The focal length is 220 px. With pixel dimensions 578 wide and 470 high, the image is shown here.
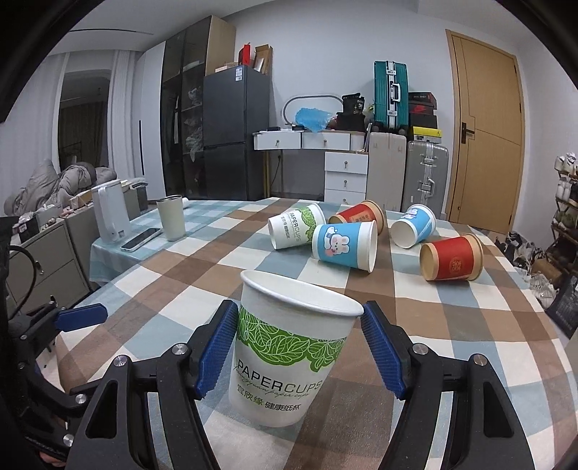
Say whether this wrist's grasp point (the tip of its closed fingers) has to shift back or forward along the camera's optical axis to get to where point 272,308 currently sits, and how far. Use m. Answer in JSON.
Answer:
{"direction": "back", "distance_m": 0.042}

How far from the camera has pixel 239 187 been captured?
2.182m

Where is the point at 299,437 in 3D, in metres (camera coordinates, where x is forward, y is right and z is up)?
(0.121, 0.001, -0.139)

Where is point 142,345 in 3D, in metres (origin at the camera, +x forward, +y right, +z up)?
(0.186, -0.175, -0.107)

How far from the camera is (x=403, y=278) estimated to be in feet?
1.014

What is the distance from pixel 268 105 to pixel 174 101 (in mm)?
1465

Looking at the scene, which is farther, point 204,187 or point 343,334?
point 204,187

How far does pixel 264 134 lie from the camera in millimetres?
1818

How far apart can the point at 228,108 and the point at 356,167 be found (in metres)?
1.429

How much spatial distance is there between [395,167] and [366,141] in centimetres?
31.5

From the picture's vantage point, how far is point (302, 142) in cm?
171.7

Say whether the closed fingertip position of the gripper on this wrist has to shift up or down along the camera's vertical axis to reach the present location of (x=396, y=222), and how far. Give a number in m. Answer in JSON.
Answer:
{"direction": "up", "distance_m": 0.089}

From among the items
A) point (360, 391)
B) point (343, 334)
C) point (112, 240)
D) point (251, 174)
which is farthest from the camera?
point (251, 174)

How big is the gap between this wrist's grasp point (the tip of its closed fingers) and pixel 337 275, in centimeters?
20.2

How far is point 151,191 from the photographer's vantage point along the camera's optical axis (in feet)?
9.837

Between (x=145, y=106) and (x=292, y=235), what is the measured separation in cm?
382.9

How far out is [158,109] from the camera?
7.496 ft

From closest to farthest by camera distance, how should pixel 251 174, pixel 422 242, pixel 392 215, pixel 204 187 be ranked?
1. pixel 422 242
2. pixel 392 215
3. pixel 251 174
4. pixel 204 187

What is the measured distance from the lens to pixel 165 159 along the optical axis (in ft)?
8.807

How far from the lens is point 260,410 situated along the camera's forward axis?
3.70 inches

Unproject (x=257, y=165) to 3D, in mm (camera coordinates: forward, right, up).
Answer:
(2217, -437, 904)

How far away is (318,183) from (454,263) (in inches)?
83.89

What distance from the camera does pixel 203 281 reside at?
1.007 feet

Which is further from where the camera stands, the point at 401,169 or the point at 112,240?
the point at 401,169

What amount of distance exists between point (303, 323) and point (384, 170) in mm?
1722

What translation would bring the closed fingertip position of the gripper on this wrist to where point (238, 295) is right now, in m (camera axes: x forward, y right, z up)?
(0.150, -0.079, -0.023)

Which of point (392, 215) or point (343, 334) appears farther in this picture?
point (392, 215)
